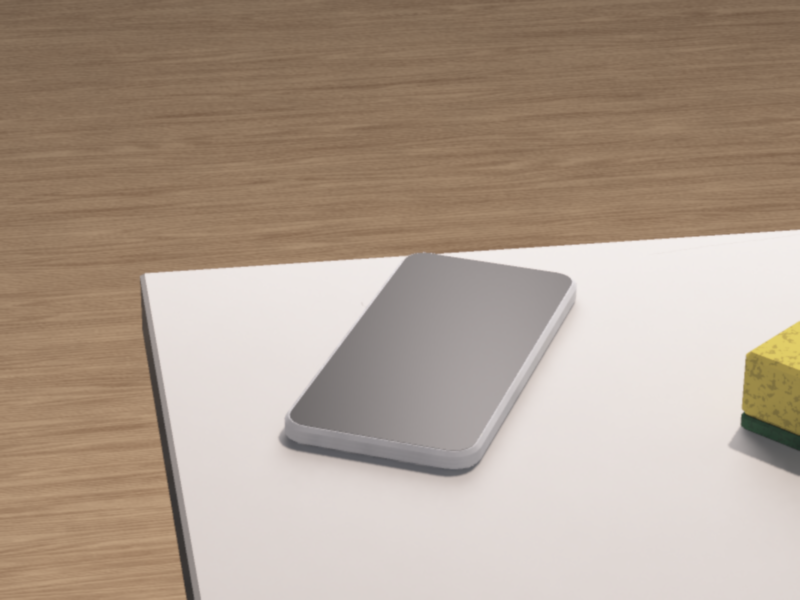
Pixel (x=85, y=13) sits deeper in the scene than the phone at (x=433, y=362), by 2.08 metres.
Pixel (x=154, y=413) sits 2.22 metres from the camera.
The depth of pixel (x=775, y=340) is 0.96 metres.
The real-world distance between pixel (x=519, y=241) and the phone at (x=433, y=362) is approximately 1.53 metres.
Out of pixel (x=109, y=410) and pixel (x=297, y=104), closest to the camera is pixel (x=109, y=410).
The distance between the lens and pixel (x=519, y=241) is 2.53 metres.
